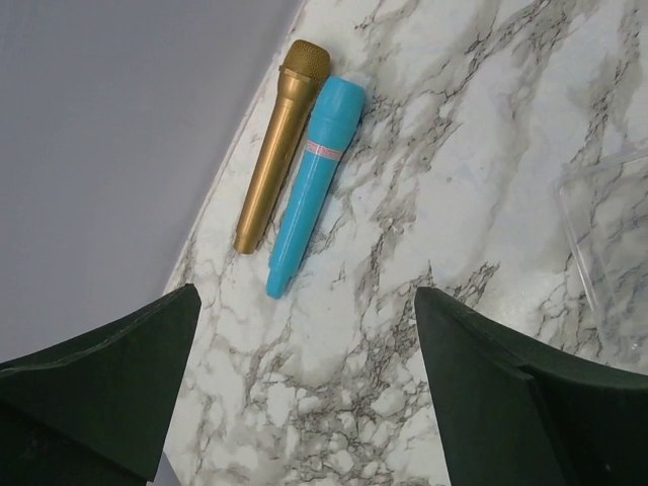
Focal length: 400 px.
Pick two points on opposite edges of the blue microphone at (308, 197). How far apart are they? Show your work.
Real size: about 23.6 cm
Opposite edges: (275, 298), (347, 81)
Size in the image = sqrt((347 - 275)^2 + (298 - 81)^2) = 229 px
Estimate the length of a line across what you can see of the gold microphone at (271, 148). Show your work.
Real size: about 22.6 cm
Opposite edges: (235, 240), (314, 45)
Size in the image = sqrt((314 - 235)^2 + (240 - 45)^2) = 210 px
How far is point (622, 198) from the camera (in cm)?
26.7
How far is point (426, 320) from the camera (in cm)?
13.7
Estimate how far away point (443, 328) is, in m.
0.117
